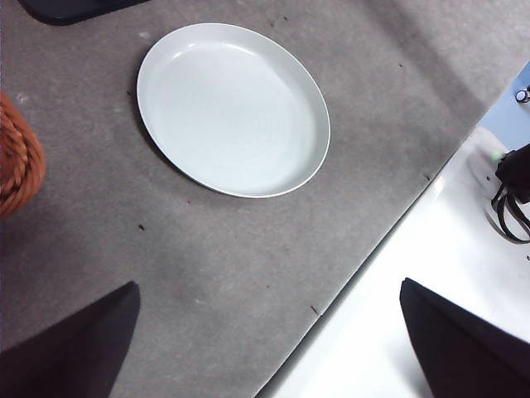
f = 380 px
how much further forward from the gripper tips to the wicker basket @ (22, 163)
10.7cm.

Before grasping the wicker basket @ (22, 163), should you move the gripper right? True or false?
False.

